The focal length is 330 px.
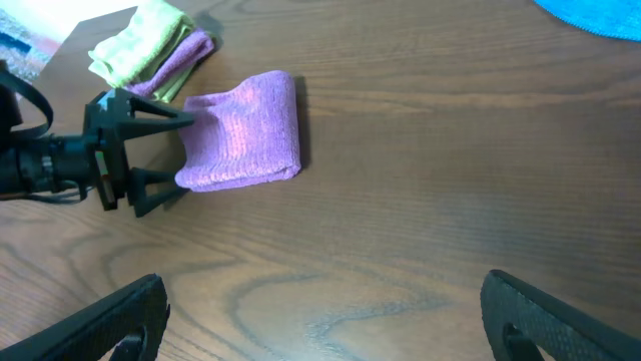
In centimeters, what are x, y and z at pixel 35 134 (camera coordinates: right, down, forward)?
(-27.1, -4.3, 31.0)

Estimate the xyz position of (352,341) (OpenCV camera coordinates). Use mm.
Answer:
(28, 130, 260)

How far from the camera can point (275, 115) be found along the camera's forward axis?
35.4cm

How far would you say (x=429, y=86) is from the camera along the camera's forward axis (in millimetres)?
342

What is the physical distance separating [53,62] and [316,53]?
773 millimetres

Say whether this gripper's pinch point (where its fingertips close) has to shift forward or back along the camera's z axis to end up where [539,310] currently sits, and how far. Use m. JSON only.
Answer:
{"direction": "back", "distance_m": 0.024}

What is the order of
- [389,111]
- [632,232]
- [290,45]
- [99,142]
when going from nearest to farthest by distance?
[632,232], [99,142], [389,111], [290,45]

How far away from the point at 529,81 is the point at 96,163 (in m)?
0.416

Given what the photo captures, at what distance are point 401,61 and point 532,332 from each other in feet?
1.138

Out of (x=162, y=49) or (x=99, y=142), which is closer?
(x=99, y=142)

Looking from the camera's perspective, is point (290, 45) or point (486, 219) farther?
point (290, 45)

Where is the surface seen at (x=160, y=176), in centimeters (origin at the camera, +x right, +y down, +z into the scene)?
(-19.5, -0.3, 40.2)

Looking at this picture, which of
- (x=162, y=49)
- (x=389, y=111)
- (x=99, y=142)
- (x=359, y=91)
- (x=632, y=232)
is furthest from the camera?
(x=162, y=49)

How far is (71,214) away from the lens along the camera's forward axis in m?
0.484

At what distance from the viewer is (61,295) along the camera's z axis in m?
0.414

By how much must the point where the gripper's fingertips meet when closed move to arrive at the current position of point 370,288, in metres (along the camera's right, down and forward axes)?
(0.044, 0.057, 0.178)

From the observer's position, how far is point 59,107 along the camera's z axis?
2.199 feet

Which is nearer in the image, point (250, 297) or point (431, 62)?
point (250, 297)

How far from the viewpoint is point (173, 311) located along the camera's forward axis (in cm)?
33.7

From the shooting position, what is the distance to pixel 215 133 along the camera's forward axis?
381 mm

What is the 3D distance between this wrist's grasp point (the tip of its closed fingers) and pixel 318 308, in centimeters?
20.2

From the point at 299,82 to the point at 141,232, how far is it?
27.7 cm

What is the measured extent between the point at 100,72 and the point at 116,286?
325 mm

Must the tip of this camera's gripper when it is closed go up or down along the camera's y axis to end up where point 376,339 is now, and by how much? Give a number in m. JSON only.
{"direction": "down", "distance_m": 0.091}

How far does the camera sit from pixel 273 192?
1.173 ft

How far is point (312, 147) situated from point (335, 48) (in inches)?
5.98

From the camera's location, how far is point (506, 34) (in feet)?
1.098
